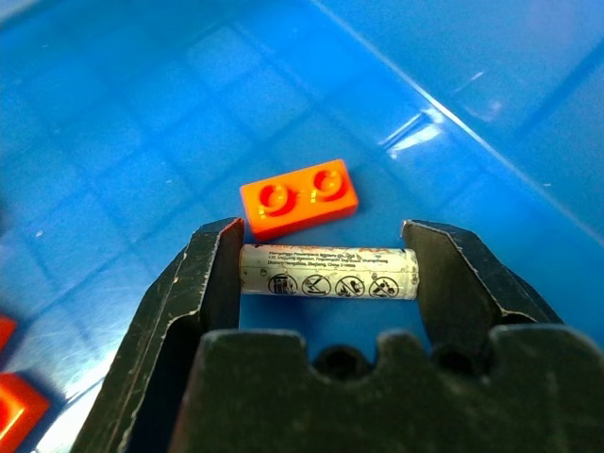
### At what distance from the camera does the adjacent orange brick @ <299, 198> appear? (Unit: millimeters) Answer in a sentence.
Looking through the camera, the adjacent orange brick @ <299, 198> is about 106 mm away.

### What's the spatial distance between the adjacent orange brick @ <299, 198> and the battery @ <329, 272>? (Unit: millimeters) Answer in a sentence.
The real-world distance between the adjacent orange brick @ <299, 198> and the battery @ <329, 272> is approximately 22 mm.

### Quick one: depth of the battery @ <329, 272>? (Unit: millimeters) Answer in a sentence.
The battery @ <329, 272> lies at roughly 104 mm from the camera.

### Does the spot at pixel <190, 86> appear closer to the camera than the spot at pixel <534, 314> in this picture?
No.

### Depth to the spot at pixel <367, 25>, please. (Unit: millimeters) Answer in a sentence.
The spot at pixel <367, 25> sits 137 mm from the camera.

### The spot at pixel <355, 198> or the spot at pixel <167, 79>: which one is farther away from the camera? Answer in a sentence.
Of the spot at pixel <355, 198> and the spot at pixel <167, 79>, the more remote from the camera is the spot at pixel <167, 79>.

### Tell me the distance from the camera to the spot at pixel <568, 258>. (Unit: millimeters) Answer in a sentence.
The scene depth at the spot at pixel <568, 258> is 104 mm.

### Calculate the distance from the spot at pixel <355, 198> to the spot at pixel <367, 25>. (Unit: millimeters) Answer in a sentence.
Measured point to point, the spot at pixel <355, 198> and the spot at pixel <367, 25> are 75 mm apart.

